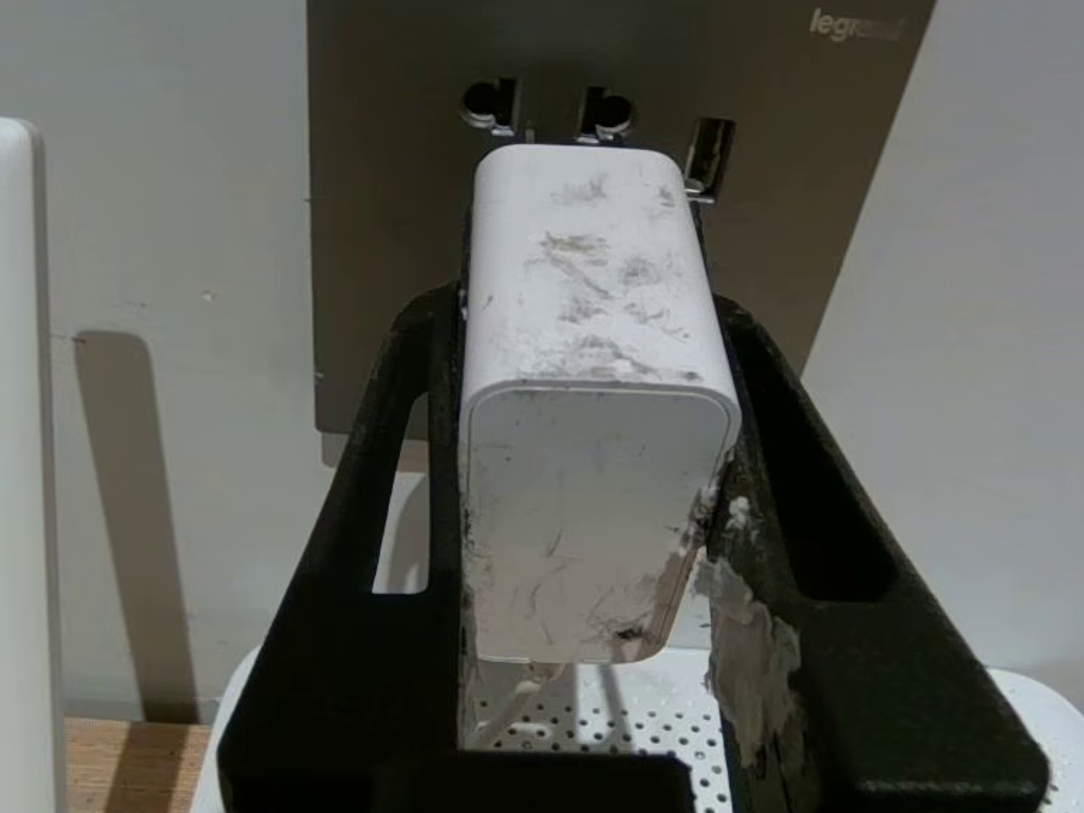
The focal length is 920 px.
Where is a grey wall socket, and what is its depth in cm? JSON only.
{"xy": [395, 163], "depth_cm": 14.3}
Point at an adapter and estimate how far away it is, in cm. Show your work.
Pixel: (597, 403)
Endpoints: (460, 404), (738, 404)
Span in the image = 738 − 460 = 278 px
Real span ≈ 3.0 cm
Distance = focal length × real span ÷ span in the image = 920 × 3.0 ÷ 278 = 9.9 cm
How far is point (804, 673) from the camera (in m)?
0.080
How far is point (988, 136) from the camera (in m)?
0.149
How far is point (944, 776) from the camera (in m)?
0.070
